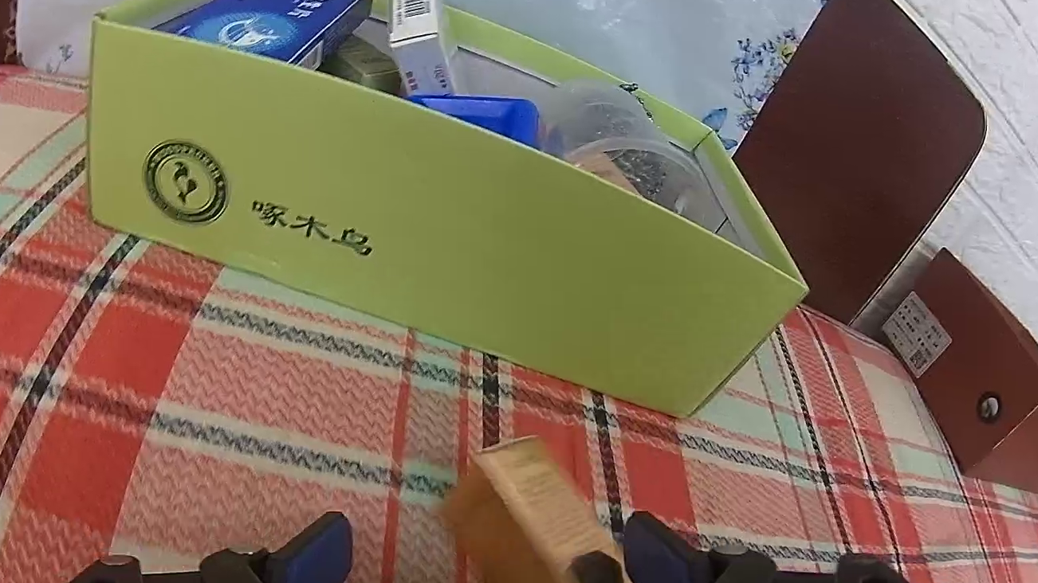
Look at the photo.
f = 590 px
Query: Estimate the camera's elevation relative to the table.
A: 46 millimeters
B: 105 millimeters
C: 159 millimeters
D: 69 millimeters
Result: C: 159 millimeters
